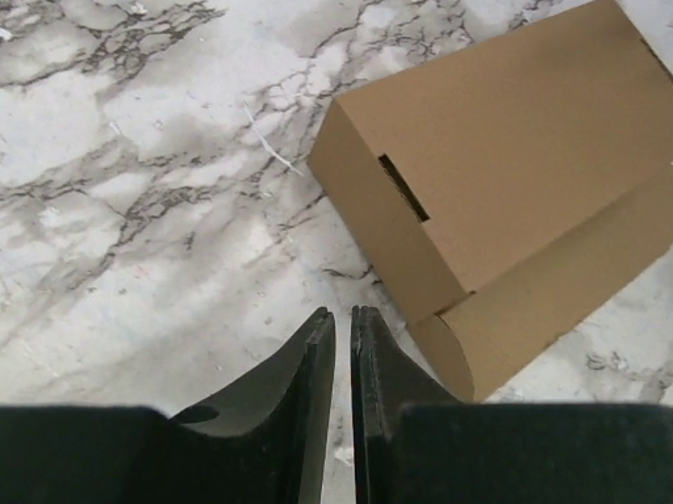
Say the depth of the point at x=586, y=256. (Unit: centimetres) 27.8
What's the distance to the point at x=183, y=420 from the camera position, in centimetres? 7.2
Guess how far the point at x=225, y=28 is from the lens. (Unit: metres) 0.246
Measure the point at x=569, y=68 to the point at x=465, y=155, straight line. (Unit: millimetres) 82
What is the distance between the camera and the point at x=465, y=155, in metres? 0.200
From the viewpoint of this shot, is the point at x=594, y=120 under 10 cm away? No.
